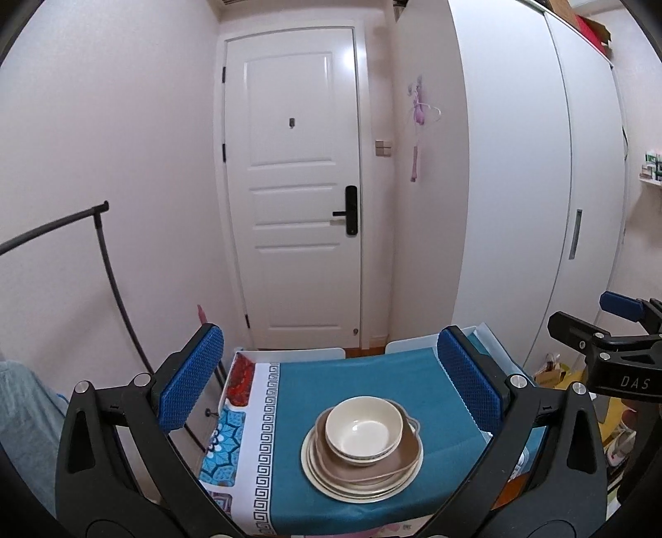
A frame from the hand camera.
distance from the surface at <372, 438> to the bowl seen at <364, 428>? No need to be exact. Tell me briefly. -> ~0.02 m
How far from the surface at <349, 188> is the surface at <267, 120>? No need to be exact. Tell me briefly. -> About 0.54 m.
Nearer to camera: the surface at <292, 404>, or the bowl seen at <364, 428>? Tell me briefly. -> The bowl seen at <364, 428> is closer to the camera.
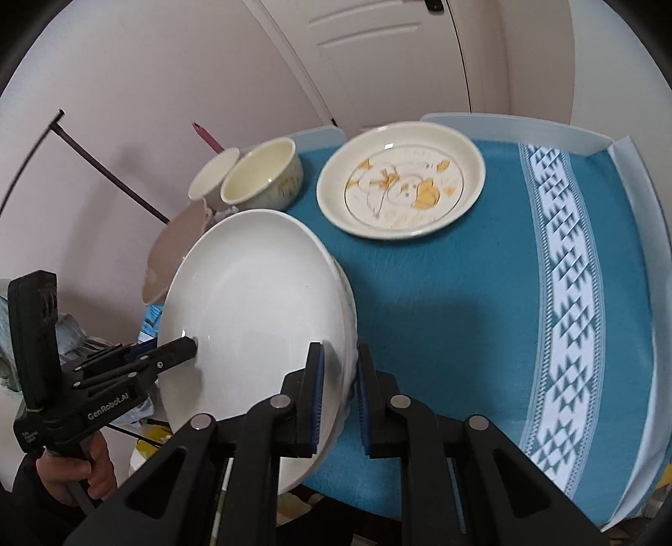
distance from the table seen at <462, 294> to the large plain white plate seen at <256, 303>? No need to be exact. Tell me briefly. -> ~0.15 m
How far from the surface at <452, 390> is the surface at <172, 111>? No need to be exact. Tell me briefly. -> About 0.89 m.
Nearer to camera: the surface at <365, 264>, or the surface at <452, 390>? Tell me briefly. -> The surface at <452, 390> is closer to the camera.
